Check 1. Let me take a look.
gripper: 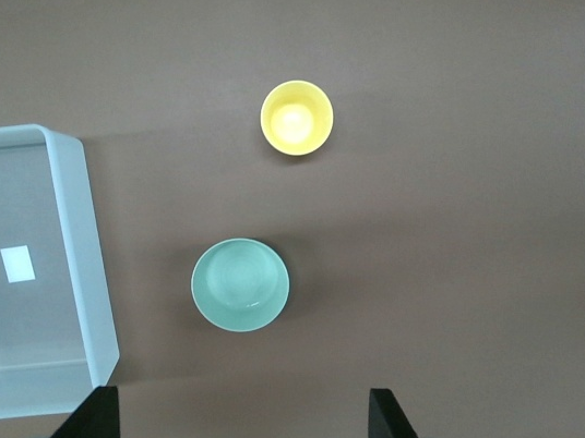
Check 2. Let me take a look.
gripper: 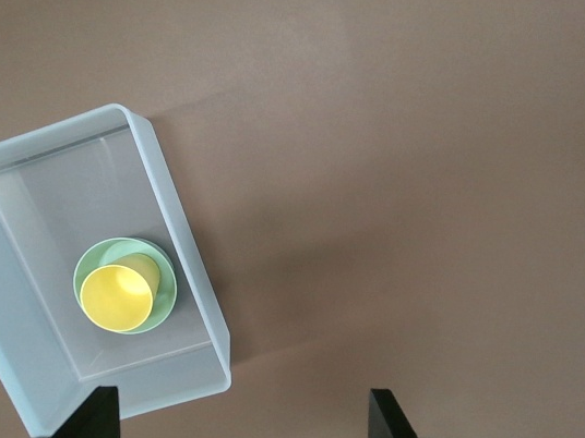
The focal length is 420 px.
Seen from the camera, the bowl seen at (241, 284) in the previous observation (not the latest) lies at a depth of twenty-two inches.
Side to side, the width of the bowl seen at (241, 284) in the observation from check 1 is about five inches.
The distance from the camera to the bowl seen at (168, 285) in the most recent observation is twenty-one inches.
